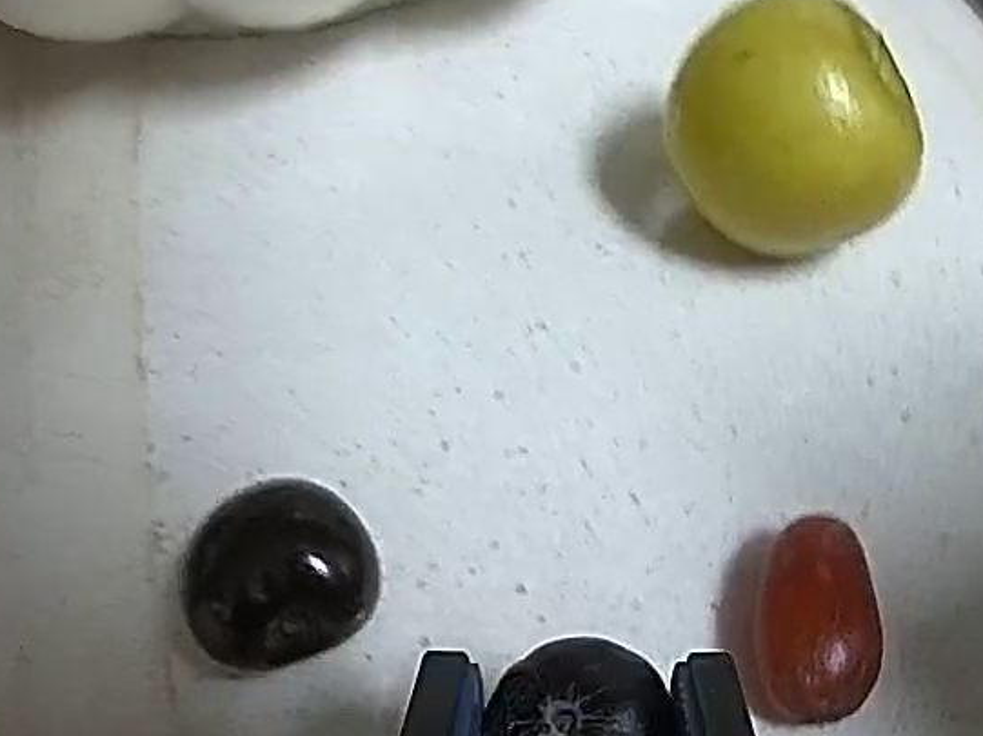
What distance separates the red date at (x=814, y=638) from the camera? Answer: 6.0 inches
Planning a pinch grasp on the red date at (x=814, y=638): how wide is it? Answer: 0.7 inches
